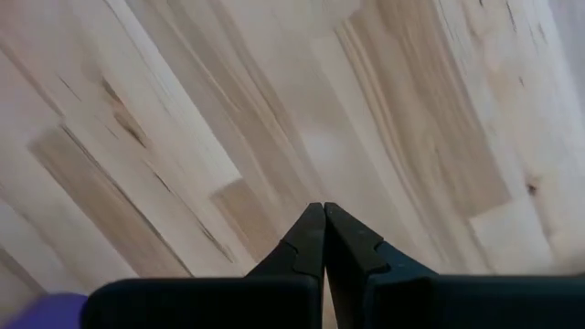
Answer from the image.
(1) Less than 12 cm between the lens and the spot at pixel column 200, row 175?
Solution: no
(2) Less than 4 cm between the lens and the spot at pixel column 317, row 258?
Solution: no
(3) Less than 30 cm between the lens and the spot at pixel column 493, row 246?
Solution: yes
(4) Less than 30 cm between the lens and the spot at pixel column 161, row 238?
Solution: yes
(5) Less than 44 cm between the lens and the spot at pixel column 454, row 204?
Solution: yes
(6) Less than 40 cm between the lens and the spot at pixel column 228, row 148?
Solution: yes
